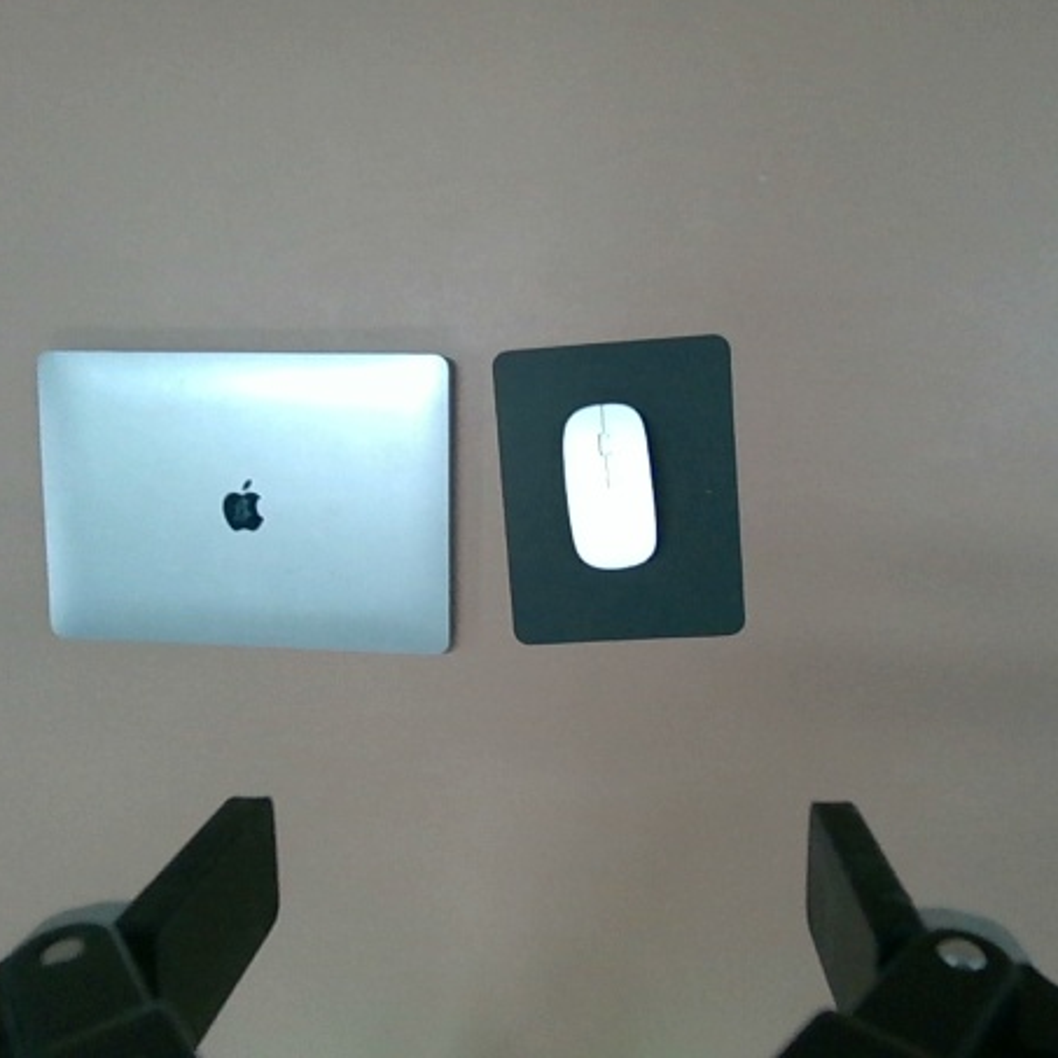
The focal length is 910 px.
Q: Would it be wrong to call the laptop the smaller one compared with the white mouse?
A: yes
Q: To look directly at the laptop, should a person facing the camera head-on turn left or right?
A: right
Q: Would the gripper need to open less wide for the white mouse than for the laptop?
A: yes
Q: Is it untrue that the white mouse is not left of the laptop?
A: no
